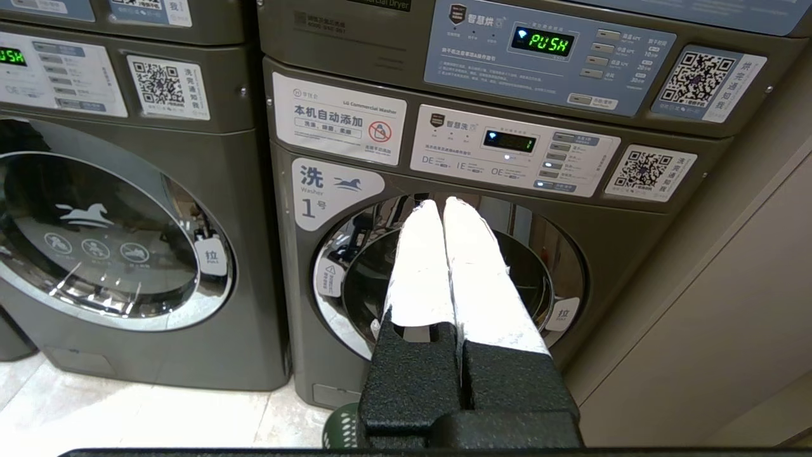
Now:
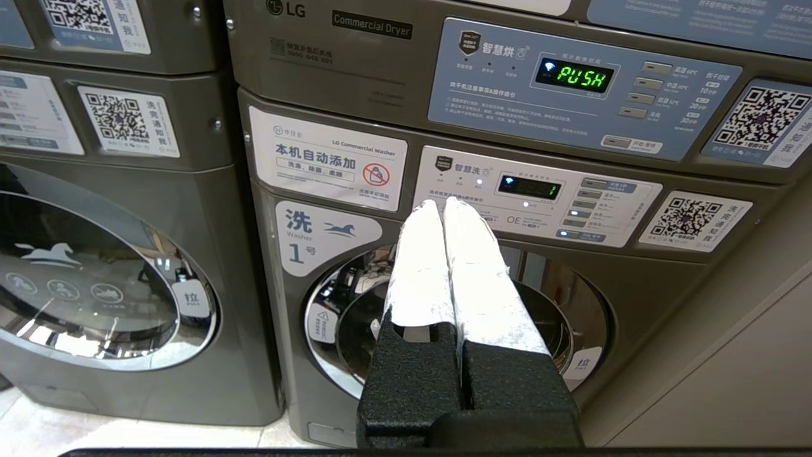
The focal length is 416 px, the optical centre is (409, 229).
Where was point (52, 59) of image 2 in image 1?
[108, 31]
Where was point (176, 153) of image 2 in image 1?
[207, 116]
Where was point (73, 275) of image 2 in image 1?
[105, 234]
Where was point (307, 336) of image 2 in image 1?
[315, 291]
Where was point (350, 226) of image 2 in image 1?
[357, 180]
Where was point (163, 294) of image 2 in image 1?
[185, 255]
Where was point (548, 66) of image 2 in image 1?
[521, 33]
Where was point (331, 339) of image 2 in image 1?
[337, 293]
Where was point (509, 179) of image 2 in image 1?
[492, 134]
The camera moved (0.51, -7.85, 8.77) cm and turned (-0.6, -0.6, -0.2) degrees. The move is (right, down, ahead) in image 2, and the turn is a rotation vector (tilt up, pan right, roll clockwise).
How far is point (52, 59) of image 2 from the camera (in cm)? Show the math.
In image 1: (108, 31)
Lens distortion: small
With the camera's turn undone = (108, 31) rotated by (0.6, 0.6, 0.2) degrees = (114, 26)
Shift in x = 114 - 52 = 62 px
Pixels from centre = 114 - 409 = -295 px
Depth = (focal length × move right - pixels from centre × move ahead) / shift = (416 × 0.51 - (-295) × 8.77) / 62 = (212.16 - (-2587.15)) / 62 = 2799.31 / 62 = 45.2 cm
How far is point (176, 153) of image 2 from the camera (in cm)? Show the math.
In image 1: (207, 116)
Lens distortion: small
With the camera's turn undone = (207, 116) rotated by (0.6, 0.6, 0.2) degrees = (212, 111)
Shift in y = 111 - 153 = -42 px
Pixels from centre = 111 - 229 = -118 px
Depth = (focal length × move down - pixels from centre × move ahead) / shift = (416 × (-7.85) - (-118) × 8.77) / (-42) = (-3265.6 - (-1034.86)) / (-42) = -2230.74 / (-42) = 53.1 cm
